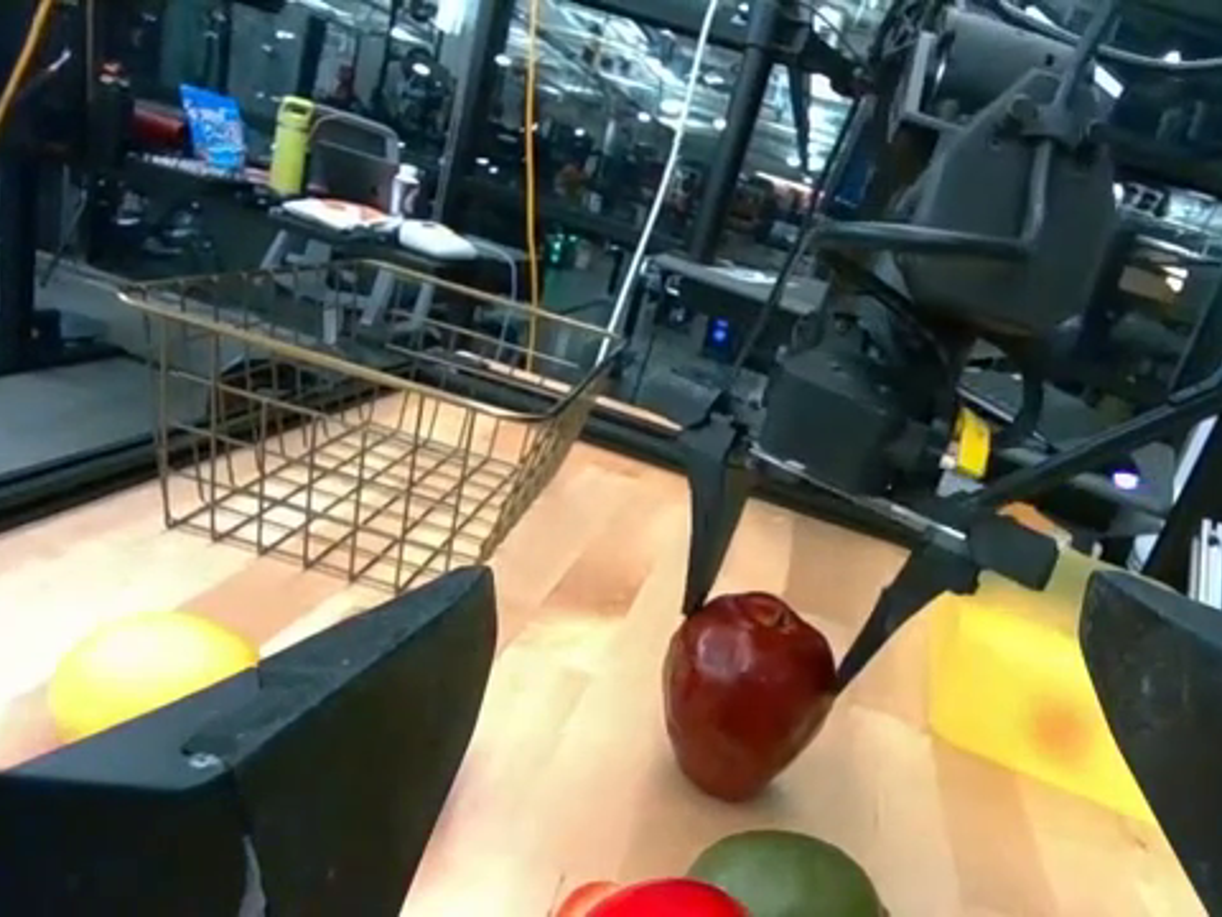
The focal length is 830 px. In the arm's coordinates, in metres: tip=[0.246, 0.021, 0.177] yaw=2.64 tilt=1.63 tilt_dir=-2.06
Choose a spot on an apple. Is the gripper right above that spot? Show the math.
Apple: at (747, 701)
Going straight down, the gripper lands: below the image
Gap right in the image ≈ 0.043 m
Gap up in the image ≈ 0.194 m
Image right, in the arm's axes = (cos(yaw), sin(yaw)) = (cos(2.64), sin(2.64)) = (-0.877, 0.481)
Image up, in the arm's axes = (-sin(yaw), cos(yaw)) = (-0.481, -0.877)
Move = gap right × image right + gap up × image up = 0.043 × (-0.877, 0.481) + 0.194 × (-0.481, -0.877) = (-0.131, -0.149) m
Target = tip + move = (0.246, 0.021) + (-0.131, -0.149) = (0.115, -0.128) m
Distance to move = √((-0.131)² + (-0.149)²) = 0.198 m
Lined up (within 0.02 m)? 0.198 ≥ 0.02, so no
